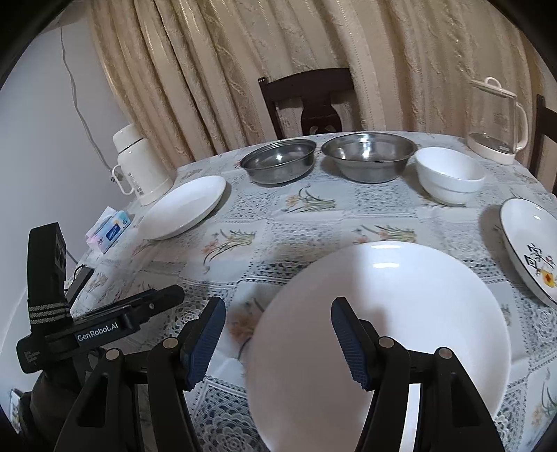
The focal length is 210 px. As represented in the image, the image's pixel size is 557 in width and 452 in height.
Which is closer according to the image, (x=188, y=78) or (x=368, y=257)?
(x=368, y=257)

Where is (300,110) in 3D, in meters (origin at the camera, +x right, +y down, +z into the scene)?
(0.082, -0.539, 0.736)

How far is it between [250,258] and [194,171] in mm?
480

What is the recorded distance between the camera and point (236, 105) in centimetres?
74.6

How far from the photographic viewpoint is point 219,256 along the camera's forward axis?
275mm

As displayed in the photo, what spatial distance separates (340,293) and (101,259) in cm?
53.7

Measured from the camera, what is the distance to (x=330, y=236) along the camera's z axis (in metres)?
0.246

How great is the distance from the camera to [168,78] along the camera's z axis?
622mm

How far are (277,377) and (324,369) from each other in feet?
0.123

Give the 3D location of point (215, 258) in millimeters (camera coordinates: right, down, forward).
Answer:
(-86, 19, 274)

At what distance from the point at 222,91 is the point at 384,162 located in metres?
0.731

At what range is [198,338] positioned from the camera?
7.7 cm

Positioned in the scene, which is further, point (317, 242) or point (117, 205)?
point (117, 205)

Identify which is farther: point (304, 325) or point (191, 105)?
point (191, 105)

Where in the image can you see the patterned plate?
[529,243]

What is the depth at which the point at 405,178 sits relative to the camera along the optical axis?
294mm

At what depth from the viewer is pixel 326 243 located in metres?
0.240

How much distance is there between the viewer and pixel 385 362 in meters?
0.062
